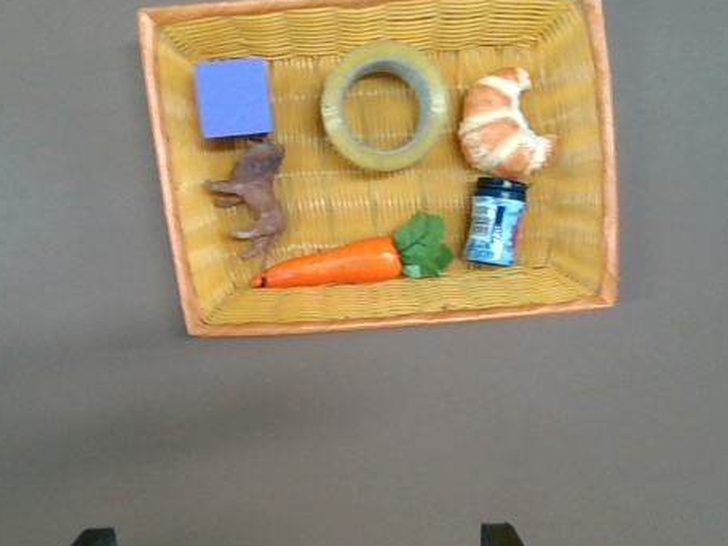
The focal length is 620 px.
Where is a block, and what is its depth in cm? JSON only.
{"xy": [233, 96], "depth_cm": 51.7}
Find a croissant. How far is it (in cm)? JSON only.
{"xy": [500, 144], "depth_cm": 55.1}
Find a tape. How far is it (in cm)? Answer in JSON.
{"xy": [382, 56], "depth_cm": 53.4}
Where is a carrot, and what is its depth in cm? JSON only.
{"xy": [414, 253], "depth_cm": 57.7}
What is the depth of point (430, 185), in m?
0.599
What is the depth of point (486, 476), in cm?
64.9
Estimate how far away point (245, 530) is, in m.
0.654
